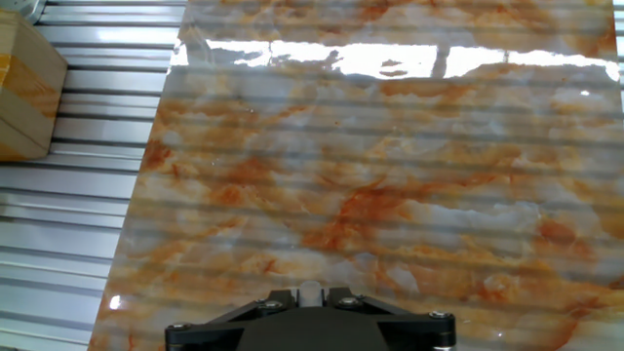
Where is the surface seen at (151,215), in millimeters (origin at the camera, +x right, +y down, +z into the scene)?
(-215, 45, 577)

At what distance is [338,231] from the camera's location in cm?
53.6

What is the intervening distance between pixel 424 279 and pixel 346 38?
1.145 ft

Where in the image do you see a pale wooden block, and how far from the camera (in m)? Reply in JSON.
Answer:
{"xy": [23, 93], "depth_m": 0.584}

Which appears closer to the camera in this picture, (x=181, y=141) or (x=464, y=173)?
(x=464, y=173)

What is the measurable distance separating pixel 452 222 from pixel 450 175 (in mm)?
60

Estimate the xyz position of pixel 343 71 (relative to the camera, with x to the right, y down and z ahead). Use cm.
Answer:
(3.8, -15.3, 61.2)

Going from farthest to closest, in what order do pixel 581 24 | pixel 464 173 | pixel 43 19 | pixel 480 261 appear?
pixel 43 19 → pixel 581 24 → pixel 464 173 → pixel 480 261

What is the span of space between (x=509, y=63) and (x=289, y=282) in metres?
0.401

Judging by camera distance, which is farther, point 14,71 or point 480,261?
point 14,71

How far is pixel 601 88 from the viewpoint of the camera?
55.3 centimetres

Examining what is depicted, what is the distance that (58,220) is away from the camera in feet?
1.948

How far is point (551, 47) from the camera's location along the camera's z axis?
0.581m

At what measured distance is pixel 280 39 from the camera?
0.645 metres

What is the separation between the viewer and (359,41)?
2.050 feet

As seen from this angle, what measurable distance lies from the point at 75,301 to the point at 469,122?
54.5cm

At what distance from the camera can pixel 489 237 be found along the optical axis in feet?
1.675

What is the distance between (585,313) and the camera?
0.471 meters
